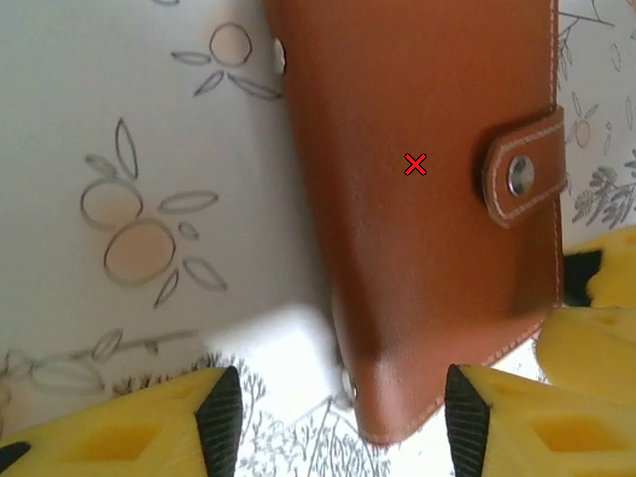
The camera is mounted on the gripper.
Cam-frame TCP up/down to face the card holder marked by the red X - Up
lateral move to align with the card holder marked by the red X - Right: 15 mm
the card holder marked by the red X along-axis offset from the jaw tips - 24 mm
